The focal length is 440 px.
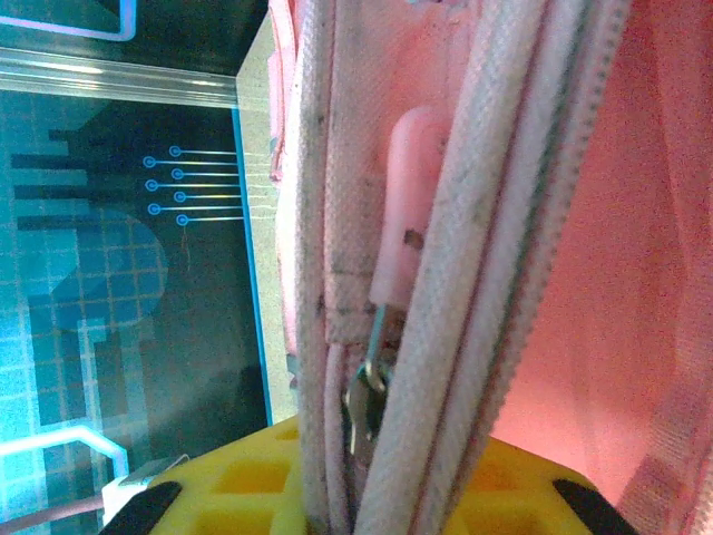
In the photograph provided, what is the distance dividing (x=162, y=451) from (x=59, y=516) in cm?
13.7

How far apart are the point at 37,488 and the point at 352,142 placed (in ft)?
2.39

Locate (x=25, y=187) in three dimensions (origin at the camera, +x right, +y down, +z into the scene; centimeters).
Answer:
(-45.5, -11.5, 58.9)

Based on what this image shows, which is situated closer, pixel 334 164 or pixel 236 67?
pixel 334 164

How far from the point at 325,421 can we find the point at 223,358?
67.7cm

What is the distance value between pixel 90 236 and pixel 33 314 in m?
0.13

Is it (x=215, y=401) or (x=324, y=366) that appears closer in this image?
(x=324, y=366)

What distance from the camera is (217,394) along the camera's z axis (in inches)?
26.98

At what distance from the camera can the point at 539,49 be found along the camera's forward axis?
0.168 feet

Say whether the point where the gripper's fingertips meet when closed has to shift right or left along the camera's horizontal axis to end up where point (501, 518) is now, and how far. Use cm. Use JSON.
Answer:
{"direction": "right", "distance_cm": 1.8}

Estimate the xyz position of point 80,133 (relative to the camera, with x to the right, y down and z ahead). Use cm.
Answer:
(-40.1, -20.0, 62.3)

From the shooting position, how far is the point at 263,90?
0.56m

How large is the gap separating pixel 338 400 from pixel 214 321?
26.46 inches

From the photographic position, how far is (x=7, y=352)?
1.858 feet

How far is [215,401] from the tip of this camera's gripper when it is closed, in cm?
65.4

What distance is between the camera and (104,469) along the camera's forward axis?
60.6 centimetres

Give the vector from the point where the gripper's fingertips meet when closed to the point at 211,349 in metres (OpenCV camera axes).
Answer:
(-0.233, 0.088, 0.594)

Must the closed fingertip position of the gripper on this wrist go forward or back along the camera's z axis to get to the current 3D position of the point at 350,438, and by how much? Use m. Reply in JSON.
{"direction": "back", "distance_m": 0.031}

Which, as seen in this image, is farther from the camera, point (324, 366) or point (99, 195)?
point (99, 195)

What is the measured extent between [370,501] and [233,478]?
0.085 feet

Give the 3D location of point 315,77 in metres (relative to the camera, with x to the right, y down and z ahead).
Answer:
(-0.006, -0.028, 0.062)

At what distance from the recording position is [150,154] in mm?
667

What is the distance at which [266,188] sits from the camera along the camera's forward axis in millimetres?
574

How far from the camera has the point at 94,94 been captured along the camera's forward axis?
0.63 meters

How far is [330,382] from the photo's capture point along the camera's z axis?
63 mm
